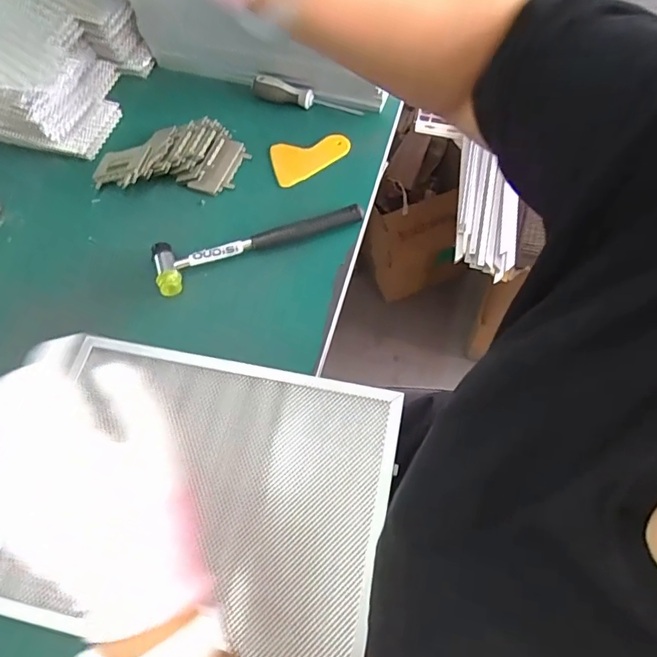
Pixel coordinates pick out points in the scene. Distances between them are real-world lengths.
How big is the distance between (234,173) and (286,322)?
196 millimetres

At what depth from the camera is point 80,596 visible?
0.810ft

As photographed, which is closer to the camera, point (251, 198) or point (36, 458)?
point (36, 458)

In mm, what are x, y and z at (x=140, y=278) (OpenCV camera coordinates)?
(-221, -59, 589)

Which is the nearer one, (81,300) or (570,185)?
(570,185)

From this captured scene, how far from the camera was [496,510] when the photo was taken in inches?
10.40

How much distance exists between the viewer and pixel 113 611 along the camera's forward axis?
23.9 centimetres

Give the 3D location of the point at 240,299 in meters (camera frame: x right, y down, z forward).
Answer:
(-0.105, -0.035, 0.600)

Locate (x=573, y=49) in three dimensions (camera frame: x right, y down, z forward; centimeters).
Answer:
(14.5, -16.5, 29.6)

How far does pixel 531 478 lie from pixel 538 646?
7.3 centimetres

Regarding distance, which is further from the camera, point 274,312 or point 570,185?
point 274,312

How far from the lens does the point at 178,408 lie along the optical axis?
503mm

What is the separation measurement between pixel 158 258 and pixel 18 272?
0.18 m

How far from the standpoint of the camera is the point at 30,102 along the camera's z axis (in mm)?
581

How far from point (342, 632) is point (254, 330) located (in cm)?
34.0

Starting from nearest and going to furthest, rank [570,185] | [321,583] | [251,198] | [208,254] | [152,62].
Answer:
[570,185]
[321,583]
[208,254]
[251,198]
[152,62]

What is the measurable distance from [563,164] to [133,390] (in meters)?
0.28

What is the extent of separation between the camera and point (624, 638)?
0.20m

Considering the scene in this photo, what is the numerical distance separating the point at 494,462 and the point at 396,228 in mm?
1012

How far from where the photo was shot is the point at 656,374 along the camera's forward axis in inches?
8.72

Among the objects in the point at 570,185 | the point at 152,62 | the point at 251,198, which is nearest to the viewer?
the point at 570,185

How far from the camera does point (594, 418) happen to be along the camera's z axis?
23.6 centimetres

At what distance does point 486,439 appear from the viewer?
0.28 m
